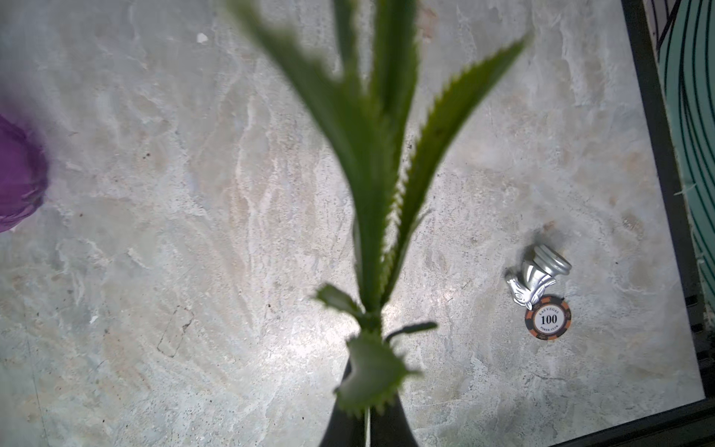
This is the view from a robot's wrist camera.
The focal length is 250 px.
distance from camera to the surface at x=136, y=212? 23.5 cm.
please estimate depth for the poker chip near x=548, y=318 23.5 cm.
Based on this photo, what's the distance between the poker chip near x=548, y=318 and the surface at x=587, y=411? 10.9 cm.
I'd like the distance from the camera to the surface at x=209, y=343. 25.3 cm.
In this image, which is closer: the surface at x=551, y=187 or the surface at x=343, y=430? The surface at x=343, y=430.
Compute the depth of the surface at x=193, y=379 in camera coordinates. 25.9 cm.
